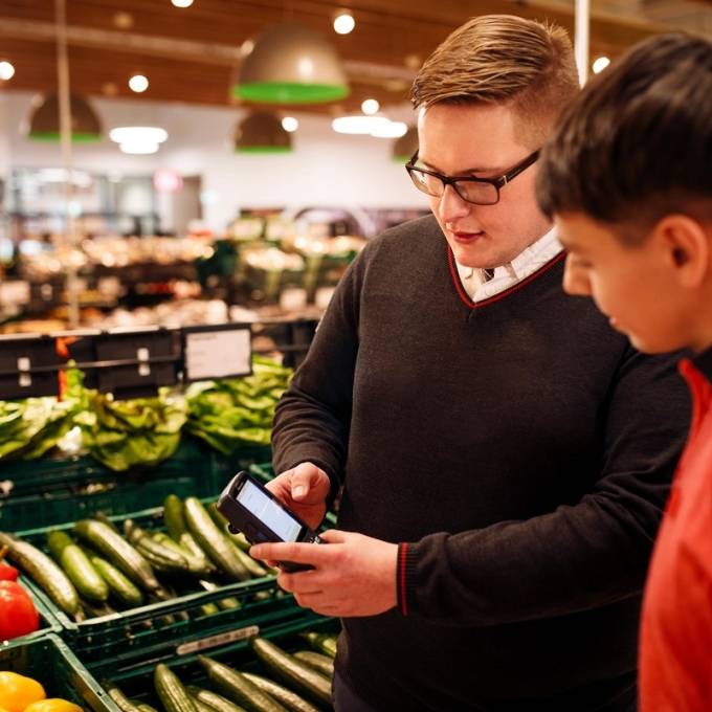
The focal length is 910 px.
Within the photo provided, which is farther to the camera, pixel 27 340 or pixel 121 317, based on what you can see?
pixel 121 317

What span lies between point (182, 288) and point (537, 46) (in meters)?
8.03

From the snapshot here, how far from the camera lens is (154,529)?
2.76 metres

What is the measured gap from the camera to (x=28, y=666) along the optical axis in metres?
2.01

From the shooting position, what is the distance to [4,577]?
2213 millimetres

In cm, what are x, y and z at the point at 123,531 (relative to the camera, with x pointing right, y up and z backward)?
(-69, -52, -269)

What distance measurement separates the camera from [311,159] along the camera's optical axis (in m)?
16.9

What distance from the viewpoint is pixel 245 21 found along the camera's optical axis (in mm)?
6473

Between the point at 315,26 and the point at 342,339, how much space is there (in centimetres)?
549

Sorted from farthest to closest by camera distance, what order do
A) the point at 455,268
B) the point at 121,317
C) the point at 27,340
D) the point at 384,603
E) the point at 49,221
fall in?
the point at 49,221
the point at 121,317
the point at 27,340
the point at 455,268
the point at 384,603

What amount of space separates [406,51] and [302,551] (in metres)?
6.91

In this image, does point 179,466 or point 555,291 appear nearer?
point 555,291

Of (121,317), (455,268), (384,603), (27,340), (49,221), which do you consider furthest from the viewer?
(49,221)

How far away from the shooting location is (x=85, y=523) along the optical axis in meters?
2.57

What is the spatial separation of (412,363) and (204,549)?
4.15 feet

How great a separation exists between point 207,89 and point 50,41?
108 inches

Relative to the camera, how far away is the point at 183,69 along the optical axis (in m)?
8.59

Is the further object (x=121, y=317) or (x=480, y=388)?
(x=121, y=317)

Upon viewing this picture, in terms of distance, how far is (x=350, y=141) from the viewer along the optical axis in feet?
55.4

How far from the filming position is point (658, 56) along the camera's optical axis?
0.80m

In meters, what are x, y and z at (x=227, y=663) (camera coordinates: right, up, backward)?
(-0.33, -0.79, -2.34)

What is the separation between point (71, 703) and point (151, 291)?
7483mm

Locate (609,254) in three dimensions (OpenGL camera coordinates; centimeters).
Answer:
(23, 9, -83)
